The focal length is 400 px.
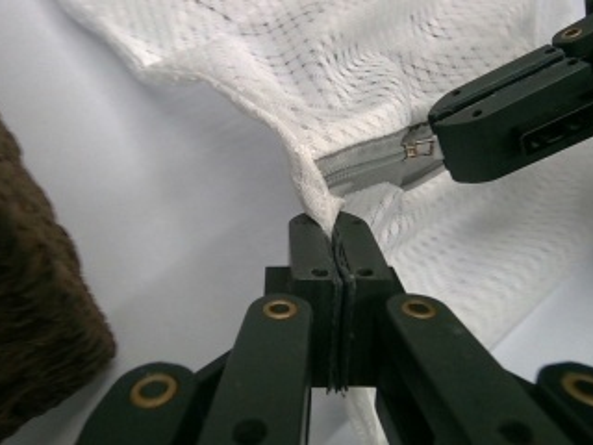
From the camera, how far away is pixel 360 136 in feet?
0.37

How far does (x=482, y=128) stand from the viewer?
0.11 metres

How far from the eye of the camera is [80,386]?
4.18 inches

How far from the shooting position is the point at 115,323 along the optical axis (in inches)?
4.83

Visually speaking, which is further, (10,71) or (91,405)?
(10,71)

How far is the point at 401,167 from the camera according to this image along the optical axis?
0.433 feet

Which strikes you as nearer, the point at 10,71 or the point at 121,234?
the point at 121,234

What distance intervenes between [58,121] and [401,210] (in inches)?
5.71

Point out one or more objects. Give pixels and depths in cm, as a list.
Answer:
- grey zipper tape [371,167]: 12.0 cm

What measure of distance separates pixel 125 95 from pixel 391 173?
126 millimetres

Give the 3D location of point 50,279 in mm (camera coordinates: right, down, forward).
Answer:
(-46, 11, 72)

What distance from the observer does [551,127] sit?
10.7cm

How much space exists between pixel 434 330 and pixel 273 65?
5.29 inches

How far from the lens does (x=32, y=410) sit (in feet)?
0.32

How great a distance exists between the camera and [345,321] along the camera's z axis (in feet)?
0.26

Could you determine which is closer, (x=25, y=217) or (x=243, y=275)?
(x=25, y=217)

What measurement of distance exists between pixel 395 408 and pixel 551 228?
143 millimetres

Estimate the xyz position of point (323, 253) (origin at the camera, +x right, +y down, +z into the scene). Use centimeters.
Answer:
(0.6, 0.7, 8.9)
